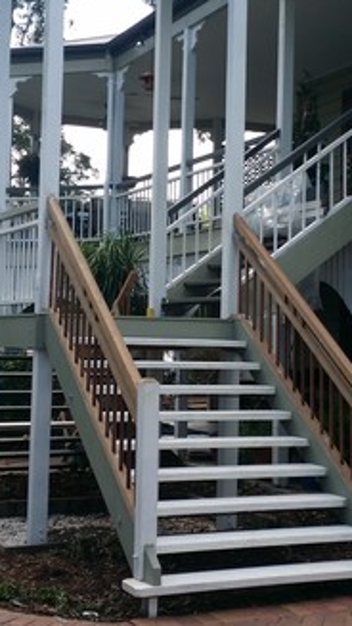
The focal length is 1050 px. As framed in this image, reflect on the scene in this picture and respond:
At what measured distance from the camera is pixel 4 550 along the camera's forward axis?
23.3 feet

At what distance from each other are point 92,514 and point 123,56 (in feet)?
24.8

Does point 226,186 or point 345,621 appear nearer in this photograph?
point 345,621

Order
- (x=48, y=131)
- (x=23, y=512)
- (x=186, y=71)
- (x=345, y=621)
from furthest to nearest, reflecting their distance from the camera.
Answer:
1. (x=186, y=71)
2. (x=23, y=512)
3. (x=48, y=131)
4. (x=345, y=621)

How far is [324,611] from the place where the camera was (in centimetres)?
539

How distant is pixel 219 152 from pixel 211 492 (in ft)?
17.7

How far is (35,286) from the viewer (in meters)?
7.45

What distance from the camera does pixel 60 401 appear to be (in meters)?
10.3

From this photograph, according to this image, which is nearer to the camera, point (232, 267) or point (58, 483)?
point (232, 267)

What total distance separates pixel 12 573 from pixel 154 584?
134 centimetres

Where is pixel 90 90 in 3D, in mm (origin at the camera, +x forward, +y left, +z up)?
(16352, 1331, 3471)

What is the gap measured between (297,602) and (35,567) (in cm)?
168

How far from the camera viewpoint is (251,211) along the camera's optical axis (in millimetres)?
8452

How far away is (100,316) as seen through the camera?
615 cm

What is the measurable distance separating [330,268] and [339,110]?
6.12 m

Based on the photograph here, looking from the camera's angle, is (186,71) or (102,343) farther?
(186,71)

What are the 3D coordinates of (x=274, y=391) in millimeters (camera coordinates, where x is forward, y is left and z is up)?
(6819, -640, -507)

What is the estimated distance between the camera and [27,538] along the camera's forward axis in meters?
7.26

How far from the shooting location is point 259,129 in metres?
19.2

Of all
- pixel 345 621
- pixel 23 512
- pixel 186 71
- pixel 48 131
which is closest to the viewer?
pixel 345 621

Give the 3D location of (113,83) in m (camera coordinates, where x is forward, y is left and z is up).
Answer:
(14.62, 0.87, 3.22)

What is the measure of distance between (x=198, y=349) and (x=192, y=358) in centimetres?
30

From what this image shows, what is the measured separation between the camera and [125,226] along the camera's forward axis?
14.1 m
